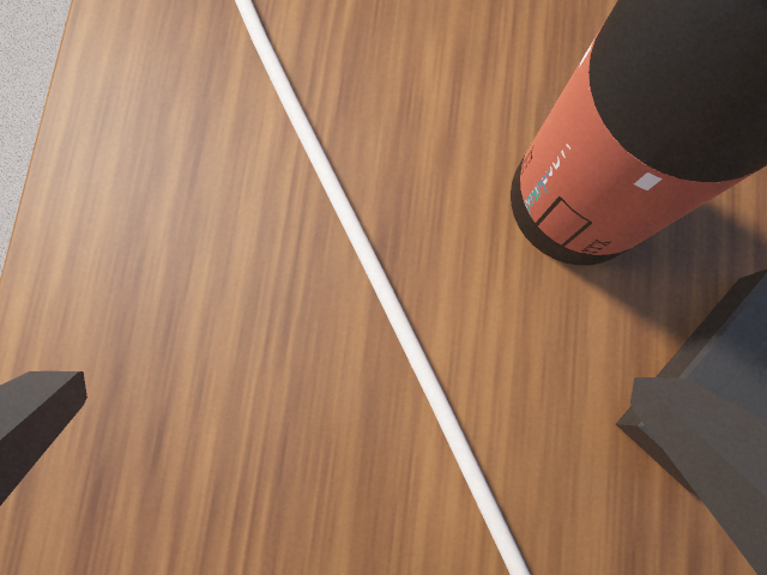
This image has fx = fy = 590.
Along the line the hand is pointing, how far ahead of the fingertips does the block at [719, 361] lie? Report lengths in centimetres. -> roughly 7.7 cm
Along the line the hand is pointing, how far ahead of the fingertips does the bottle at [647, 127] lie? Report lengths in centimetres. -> roughly 3.8 cm
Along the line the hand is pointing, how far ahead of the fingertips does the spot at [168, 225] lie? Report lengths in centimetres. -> roughly 12.1 cm
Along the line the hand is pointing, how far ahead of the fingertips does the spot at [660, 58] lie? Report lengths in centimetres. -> roughly 3.3 cm
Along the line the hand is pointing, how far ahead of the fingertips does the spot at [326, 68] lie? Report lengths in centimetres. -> roughly 15.1 cm
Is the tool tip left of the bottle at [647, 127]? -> yes
